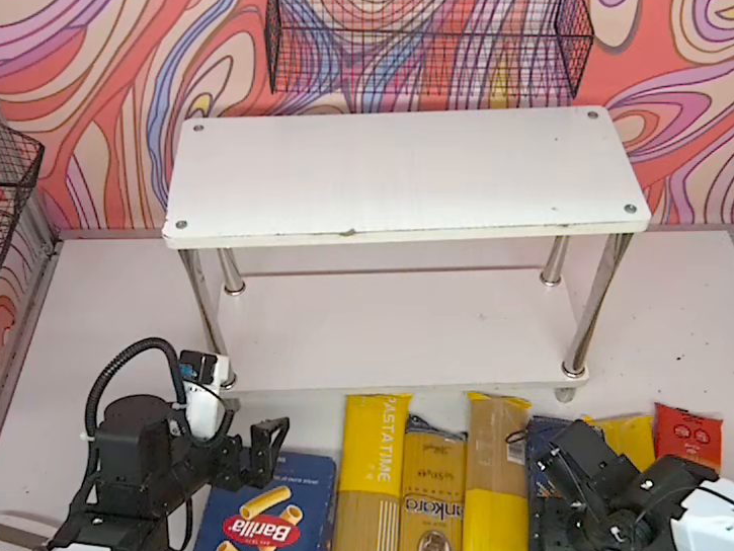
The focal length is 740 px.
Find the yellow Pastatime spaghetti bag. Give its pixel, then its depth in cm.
(368, 522), 89.2 cm
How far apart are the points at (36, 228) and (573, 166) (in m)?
0.868
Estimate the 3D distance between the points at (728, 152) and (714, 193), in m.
0.087
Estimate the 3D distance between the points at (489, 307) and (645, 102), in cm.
38.9
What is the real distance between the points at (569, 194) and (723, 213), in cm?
63.9
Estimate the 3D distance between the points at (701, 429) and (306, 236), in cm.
59.6
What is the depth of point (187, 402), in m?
0.742
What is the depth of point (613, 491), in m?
0.672
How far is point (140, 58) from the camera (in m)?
1.037
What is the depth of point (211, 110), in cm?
110.7
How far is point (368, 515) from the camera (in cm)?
89.8
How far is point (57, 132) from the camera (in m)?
1.121
